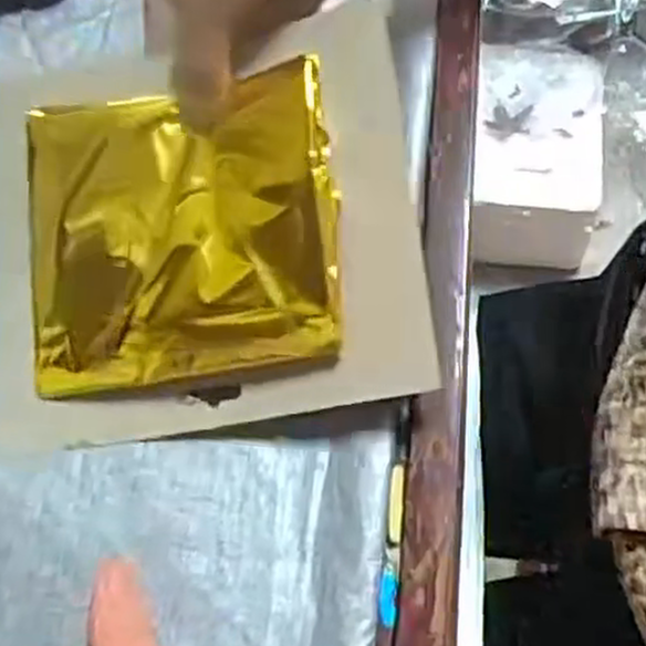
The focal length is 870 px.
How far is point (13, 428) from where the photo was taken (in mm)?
386

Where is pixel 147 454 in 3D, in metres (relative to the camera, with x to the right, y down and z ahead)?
(-0.070, 0.052, 0.373)

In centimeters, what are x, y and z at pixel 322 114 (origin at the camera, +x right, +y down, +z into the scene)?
(0.0, -8.6, 35.5)

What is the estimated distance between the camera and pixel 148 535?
1.192ft

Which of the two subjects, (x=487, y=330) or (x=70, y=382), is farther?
(x=487, y=330)

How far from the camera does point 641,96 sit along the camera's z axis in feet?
4.01

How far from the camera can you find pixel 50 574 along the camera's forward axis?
0.37 meters

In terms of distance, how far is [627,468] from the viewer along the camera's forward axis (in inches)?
12.65

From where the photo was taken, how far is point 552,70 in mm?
1031

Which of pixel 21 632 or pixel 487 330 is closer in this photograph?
pixel 21 632

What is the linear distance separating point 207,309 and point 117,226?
5.8 cm

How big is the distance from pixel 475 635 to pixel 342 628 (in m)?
0.18

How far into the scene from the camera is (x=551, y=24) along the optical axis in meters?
1.02

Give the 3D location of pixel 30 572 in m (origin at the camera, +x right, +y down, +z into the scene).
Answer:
(-0.113, 0.095, 0.368)

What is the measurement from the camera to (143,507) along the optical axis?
1.205ft

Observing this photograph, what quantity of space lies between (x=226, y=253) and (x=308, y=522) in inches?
4.40

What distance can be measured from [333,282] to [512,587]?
1.070 ft

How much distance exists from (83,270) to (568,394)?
0.33m

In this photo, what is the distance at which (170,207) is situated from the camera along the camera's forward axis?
0.38 meters

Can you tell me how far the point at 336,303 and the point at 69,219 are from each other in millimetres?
128
